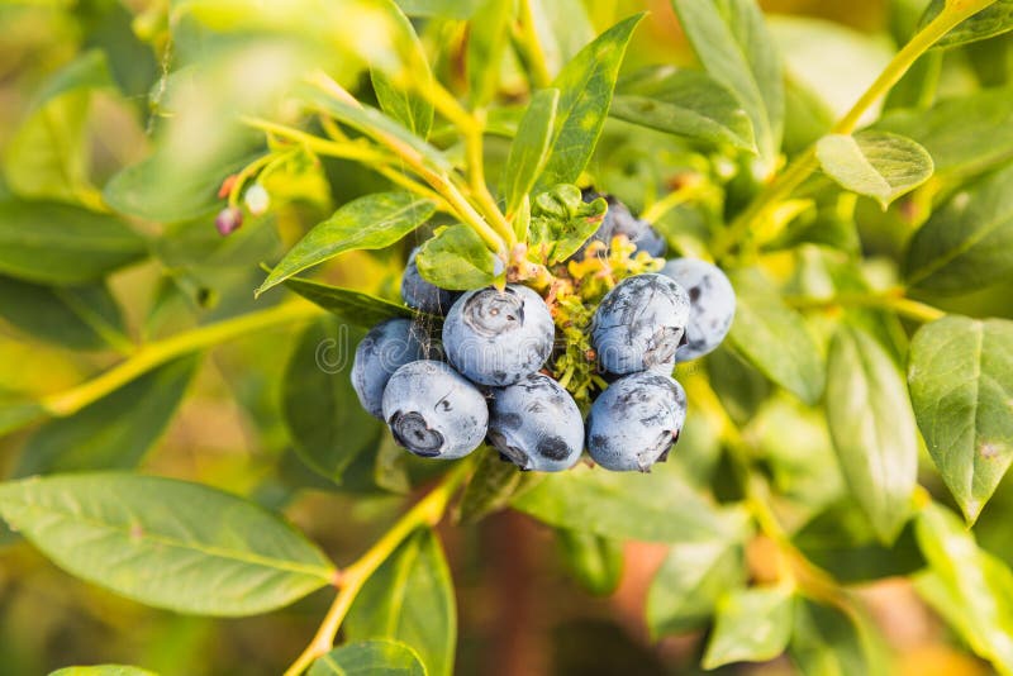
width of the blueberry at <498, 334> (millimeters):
14
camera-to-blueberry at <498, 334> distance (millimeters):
175
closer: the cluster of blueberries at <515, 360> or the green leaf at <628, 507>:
cluster of blueberries
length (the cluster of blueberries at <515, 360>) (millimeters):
48
